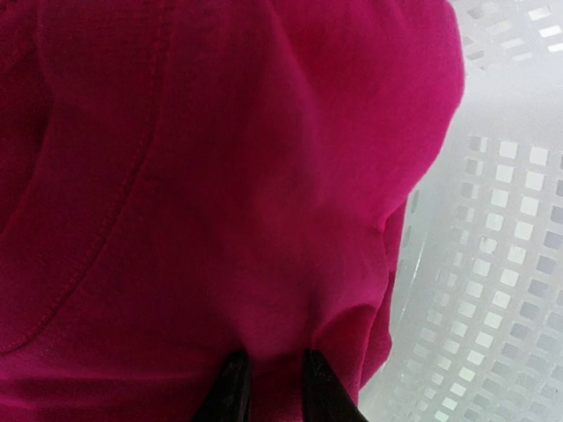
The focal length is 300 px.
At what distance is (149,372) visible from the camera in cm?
7.5

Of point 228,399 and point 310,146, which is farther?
point 310,146

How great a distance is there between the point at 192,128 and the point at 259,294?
0.053 m

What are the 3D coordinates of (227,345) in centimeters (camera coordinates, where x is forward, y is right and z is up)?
(8.7, -1.5, -4.1)

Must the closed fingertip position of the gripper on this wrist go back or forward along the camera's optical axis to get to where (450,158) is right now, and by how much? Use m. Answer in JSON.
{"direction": "forward", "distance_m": 0.041}

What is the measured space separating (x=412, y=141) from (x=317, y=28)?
57mm

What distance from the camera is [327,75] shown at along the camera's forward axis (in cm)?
8.6

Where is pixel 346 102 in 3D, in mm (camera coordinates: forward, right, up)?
(92, 23, 35)

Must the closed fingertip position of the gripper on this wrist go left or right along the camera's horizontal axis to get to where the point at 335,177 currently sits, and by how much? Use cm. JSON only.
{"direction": "right", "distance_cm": 2.0}

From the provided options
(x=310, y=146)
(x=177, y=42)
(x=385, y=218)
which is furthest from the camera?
(x=385, y=218)

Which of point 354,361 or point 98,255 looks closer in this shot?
point 98,255

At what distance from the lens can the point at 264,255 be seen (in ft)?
0.297

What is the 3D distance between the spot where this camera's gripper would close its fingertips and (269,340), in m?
0.009

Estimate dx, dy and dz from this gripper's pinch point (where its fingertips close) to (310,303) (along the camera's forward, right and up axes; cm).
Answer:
(0.6, 1.2, 2.0)

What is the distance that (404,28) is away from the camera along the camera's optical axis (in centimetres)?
8.7

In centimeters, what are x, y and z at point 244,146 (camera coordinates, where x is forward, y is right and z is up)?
(8.2, -0.8, 1.8)

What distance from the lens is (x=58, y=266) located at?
63 mm

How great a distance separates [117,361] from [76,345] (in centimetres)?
1.3

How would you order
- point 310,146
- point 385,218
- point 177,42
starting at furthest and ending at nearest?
1. point 385,218
2. point 310,146
3. point 177,42

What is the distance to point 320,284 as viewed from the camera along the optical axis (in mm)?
101

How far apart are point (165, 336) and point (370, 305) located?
0.079m

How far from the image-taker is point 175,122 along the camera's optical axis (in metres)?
0.073

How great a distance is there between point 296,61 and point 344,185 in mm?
45

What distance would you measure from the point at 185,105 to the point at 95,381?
0.273ft

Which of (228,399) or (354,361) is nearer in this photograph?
(228,399)

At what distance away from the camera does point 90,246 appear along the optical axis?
0.067 m

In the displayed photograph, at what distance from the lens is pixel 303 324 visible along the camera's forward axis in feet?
0.328
